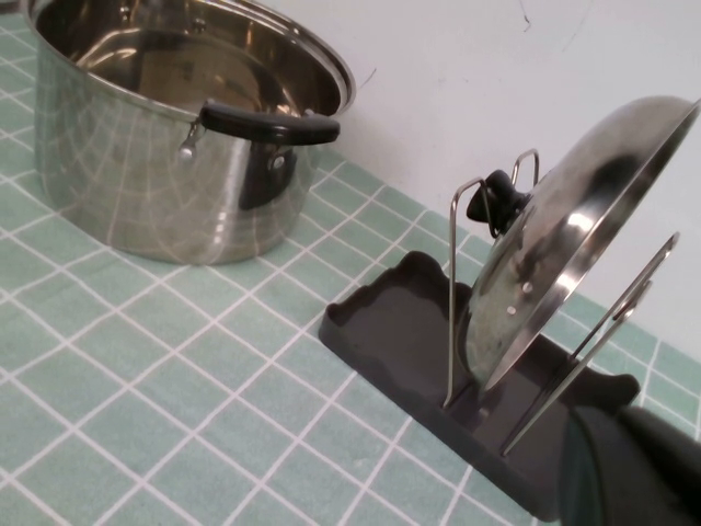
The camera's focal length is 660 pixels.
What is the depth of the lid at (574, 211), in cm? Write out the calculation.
Real span ≈ 18.2 cm
Endpoints: (465, 358), (660, 97)
Apparent span = √((660 - 465)² + (358 - 97)²) = 326 px
Distance = focal length · real span / apparent span = 660 · 18.2 / 326 = 36.8 cm
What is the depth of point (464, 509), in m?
0.394
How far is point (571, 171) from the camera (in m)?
0.356
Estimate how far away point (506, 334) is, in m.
0.351
